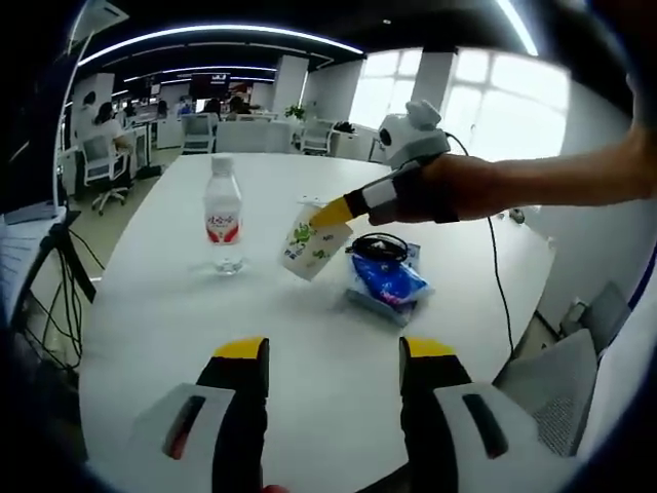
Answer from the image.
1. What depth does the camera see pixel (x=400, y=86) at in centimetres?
Roughly 286.8 cm
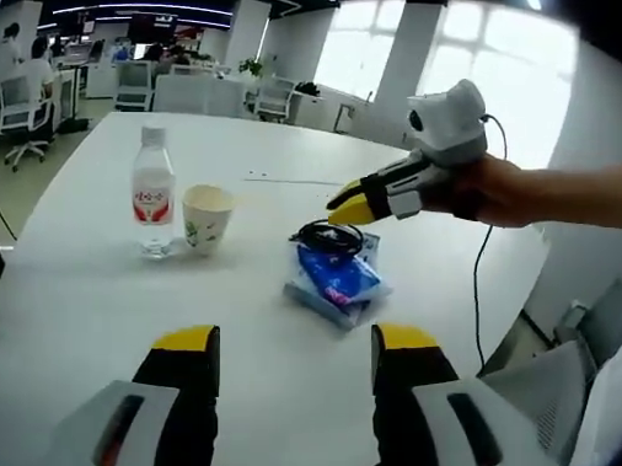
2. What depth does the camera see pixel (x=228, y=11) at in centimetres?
Roughly 421.6 cm
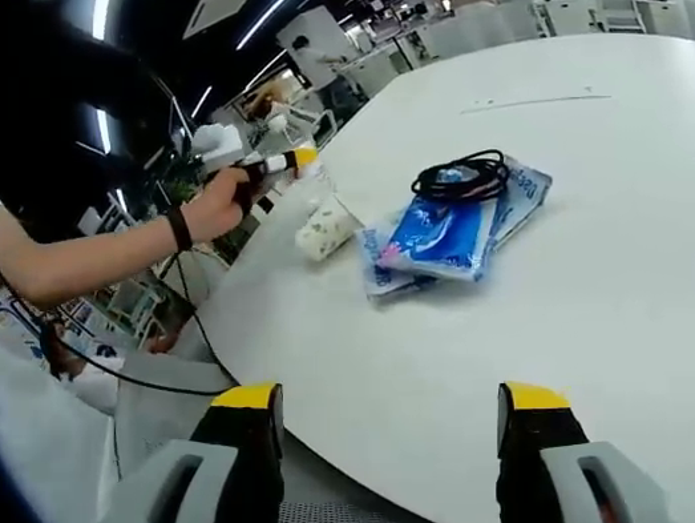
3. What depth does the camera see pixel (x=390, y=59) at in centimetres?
Roughly 306.4 cm
